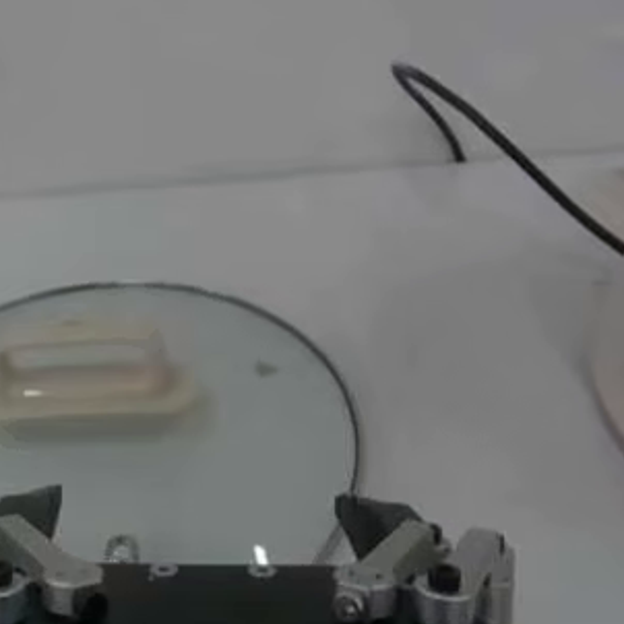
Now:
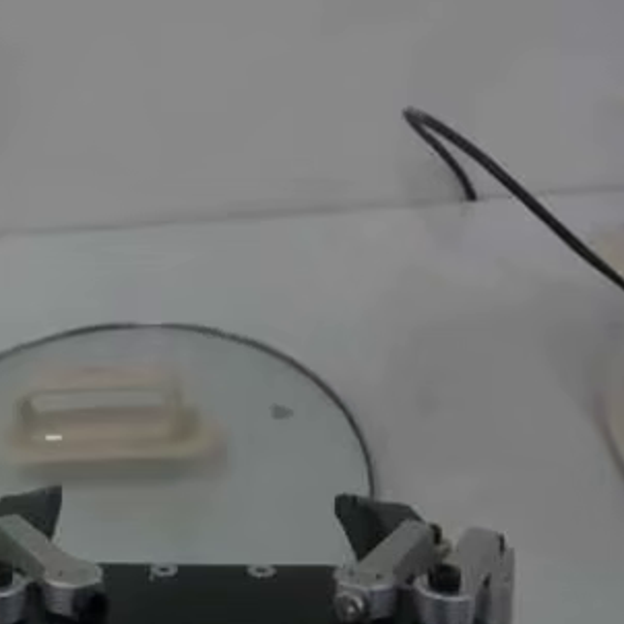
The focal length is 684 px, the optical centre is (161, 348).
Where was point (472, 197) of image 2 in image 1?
[460, 158]
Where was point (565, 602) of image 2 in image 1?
[549, 553]
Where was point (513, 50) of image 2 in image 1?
[503, 5]
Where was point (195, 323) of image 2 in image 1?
[178, 282]
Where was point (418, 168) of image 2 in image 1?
[405, 127]
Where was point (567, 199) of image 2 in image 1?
[554, 160]
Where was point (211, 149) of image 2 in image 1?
[195, 107]
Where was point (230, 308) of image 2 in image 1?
[214, 268]
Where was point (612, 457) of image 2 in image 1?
[598, 412]
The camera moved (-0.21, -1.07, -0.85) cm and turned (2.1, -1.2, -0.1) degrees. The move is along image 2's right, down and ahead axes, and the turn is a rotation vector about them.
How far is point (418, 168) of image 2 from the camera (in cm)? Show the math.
Match in image 1: (405, 127)
Lens distortion: small
Without the rotation = (405, 127) rotated by (-2.1, 1.2, 0.1) degrees = (419, 153)
Shift in y = 153 - 168 = -15 px
Pixels from centre = 153 - 348 = -195 px
Depth = (focal length * move down - pixels from centre * move ahead) / shift = (684 * (-1.07) - (-195) * (-0.85)) / (-15) = (-731.88 - 165.75) / (-15) = -897.63 / (-15) = 59.8 cm
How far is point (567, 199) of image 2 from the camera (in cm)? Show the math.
Match in image 1: (554, 160)
Lens distortion: small
Without the rotation = (554, 160) rotated by (-2.1, 1.2, 0.1) degrees = (570, 185)
Shift in y = 185 - 199 = -14 px
Pixels from centre = 185 - 348 = -163 px
Depth = (focal length * move down - pixels from centre * move ahead) / shift = (684 * (-1.07) - (-163) * (-0.85)) / (-14) = (-731.88 - 138.55) / (-14) = -870.43 / (-14) = 62.2 cm
